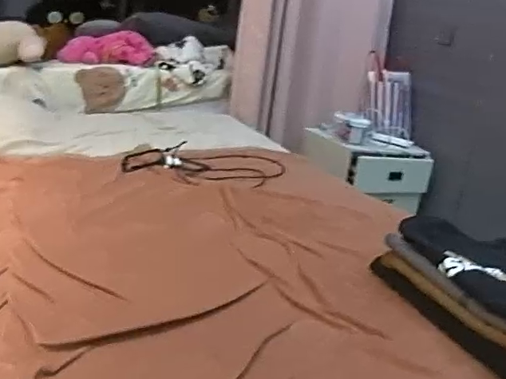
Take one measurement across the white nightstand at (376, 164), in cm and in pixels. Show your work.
Physical span ≈ 52.9 cm
Endpoints: (305, 134), (428, 186)
Span in the image = √((428 − 305)² + (186 − 134)²) = 134 px
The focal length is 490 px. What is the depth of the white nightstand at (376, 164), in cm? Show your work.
Distance from the camera = focal length × physical span ÷ span in the image = 490 × 52.9 ÷ 134 = 193.4 cm
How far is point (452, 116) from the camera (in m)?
1.789
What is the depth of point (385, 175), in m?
1.804
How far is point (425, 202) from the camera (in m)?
1.963
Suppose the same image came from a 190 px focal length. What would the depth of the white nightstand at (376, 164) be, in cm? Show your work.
Distance from the camera = focal length × physical span ÷ span in the image = 190 × 52.9 ÷ 134 = 75.0 cm
